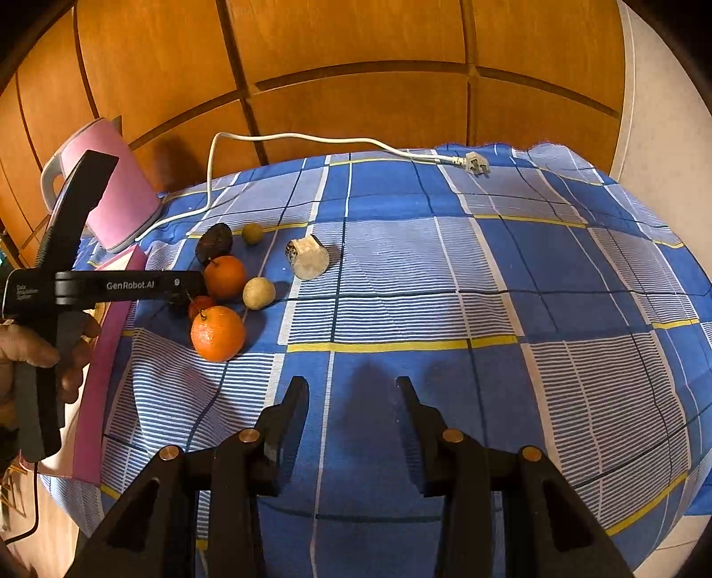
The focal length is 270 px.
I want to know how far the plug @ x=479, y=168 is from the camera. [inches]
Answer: Estimated at 12.4 inches.
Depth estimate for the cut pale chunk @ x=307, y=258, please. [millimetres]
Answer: 213 millimetres, roughly.
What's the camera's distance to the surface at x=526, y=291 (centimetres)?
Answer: I'd estimate 18.8 centimetres.
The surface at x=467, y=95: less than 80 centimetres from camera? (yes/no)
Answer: Yes
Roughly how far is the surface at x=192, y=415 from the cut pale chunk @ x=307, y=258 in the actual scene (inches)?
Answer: Just about 5.7 inches.
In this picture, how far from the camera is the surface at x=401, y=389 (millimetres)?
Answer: The camera is 108 millimetres from the surface at x=401, y=389.
